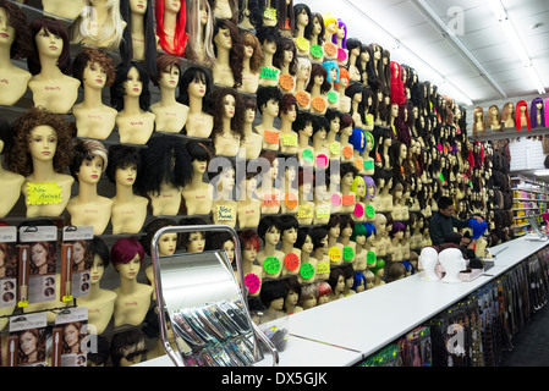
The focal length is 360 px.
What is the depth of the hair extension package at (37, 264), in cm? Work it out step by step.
Edges: (37, 224), (37, 304)
Physical size ≈ 36.4 cm
Size in the image = 304 - 224 = 80 px
Distance = focal length × physical size / size in the image = 360 × 36.4 / 80 = 163.8 cm
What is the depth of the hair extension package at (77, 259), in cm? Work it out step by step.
Edges: (78, 225), (75, 298)
Physical size ≈ 35.8 cm
Size in the image = √((78 - 75)² + (298 - 225)²) = 73 px
Distance = focal length × physical size / size in the image = 360 × 35.8 / 73 = 176.5 cm
